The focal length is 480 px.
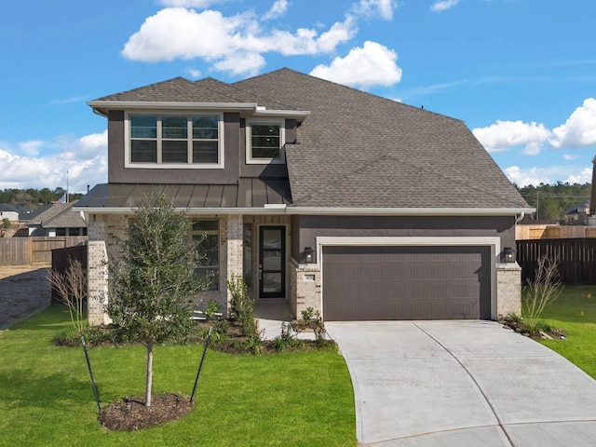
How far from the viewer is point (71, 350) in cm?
964

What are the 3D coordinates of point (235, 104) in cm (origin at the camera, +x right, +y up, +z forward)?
(-168, 318, 1277)

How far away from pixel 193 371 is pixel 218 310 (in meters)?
3.35

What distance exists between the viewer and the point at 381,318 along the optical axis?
471 inches

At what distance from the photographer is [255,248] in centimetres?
1452

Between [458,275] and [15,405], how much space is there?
973 centimetres

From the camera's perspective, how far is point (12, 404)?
6.99 metres

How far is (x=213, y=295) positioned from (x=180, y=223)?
6.15m

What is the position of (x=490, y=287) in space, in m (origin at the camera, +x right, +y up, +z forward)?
(4.85, -1.61, 12.05)

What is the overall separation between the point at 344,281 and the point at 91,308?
621cm

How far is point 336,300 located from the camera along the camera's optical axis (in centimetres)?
1185

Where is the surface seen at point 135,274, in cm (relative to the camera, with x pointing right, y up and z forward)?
(-219, -68, 643)

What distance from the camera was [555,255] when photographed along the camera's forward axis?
58.2ft

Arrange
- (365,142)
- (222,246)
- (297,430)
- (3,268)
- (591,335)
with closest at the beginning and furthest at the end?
(297,430)
(591,335)
(222,246)
(365,142)
(3,268)

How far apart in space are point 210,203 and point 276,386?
5.67m

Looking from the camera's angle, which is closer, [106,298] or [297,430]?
[297,430]

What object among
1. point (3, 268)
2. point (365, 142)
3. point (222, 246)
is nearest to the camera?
point (222, 246)

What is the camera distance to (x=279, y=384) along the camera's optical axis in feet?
24.9

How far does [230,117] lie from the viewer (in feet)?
43.0

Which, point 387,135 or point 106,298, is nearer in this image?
point 106,298

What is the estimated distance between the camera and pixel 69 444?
5.73m

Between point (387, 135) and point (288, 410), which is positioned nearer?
point (288, 410)

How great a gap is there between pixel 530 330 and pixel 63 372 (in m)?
9.49
